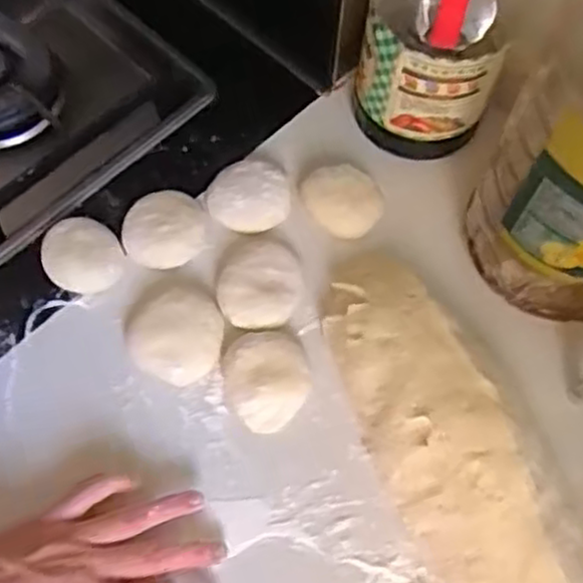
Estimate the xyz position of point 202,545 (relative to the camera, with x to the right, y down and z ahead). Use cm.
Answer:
(-6.1, 17.1, 50.3)

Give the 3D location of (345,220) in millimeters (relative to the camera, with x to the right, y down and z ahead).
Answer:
(44, -58, 617)

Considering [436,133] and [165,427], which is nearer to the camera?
[165,427]

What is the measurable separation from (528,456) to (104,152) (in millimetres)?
428

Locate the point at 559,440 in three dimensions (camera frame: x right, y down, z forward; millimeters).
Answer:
(198, 110, 564)

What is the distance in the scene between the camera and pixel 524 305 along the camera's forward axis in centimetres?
57.4

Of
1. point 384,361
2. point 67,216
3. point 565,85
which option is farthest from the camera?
point 67,216

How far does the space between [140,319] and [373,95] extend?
261 millimetres

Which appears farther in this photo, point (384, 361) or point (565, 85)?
point (384, 361)

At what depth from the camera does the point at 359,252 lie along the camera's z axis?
619 mm

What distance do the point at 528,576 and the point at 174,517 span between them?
0.231 meters

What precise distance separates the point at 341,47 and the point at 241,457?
0.370 meters

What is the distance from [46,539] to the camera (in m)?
0.473

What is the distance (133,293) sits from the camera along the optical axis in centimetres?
60.3

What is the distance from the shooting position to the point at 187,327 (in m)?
0.570

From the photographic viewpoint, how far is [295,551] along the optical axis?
20.62 inches

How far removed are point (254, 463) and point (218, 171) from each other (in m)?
0.250

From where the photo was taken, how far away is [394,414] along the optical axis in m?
0.519

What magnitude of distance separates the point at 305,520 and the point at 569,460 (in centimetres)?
19.7

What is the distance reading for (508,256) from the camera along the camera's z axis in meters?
0.541

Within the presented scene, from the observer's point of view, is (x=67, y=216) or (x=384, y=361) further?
(x=67, y=216)

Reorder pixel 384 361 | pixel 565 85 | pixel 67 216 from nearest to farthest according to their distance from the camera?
pixel 565 85, pixel 384 361, pixel 67 216

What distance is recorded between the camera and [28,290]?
0.595 m
